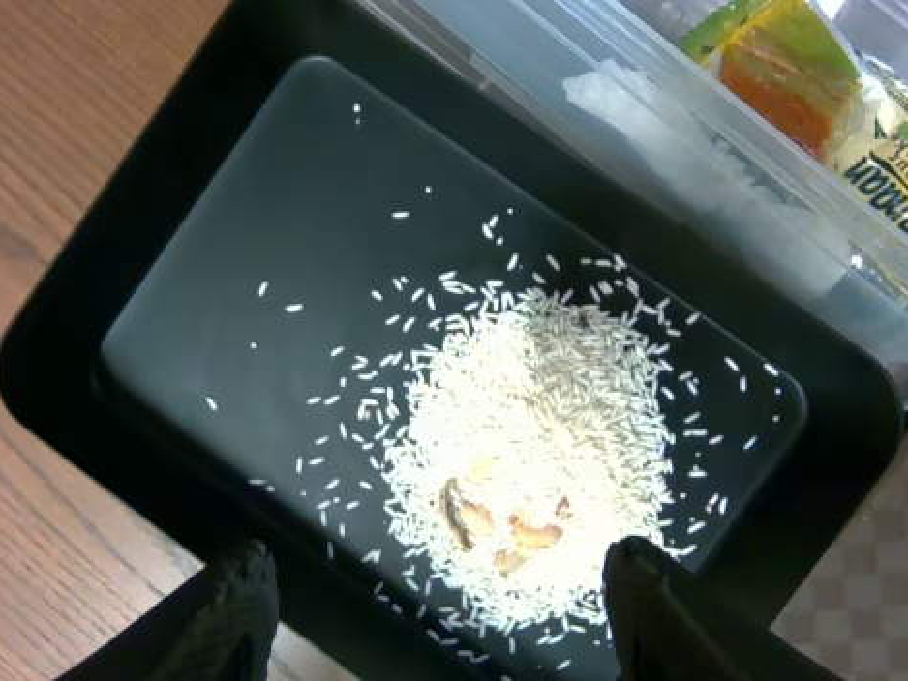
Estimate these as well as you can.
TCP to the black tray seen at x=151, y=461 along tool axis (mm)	134
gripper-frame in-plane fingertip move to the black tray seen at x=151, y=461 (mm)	112 left and 78 down
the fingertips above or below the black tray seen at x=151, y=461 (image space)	below
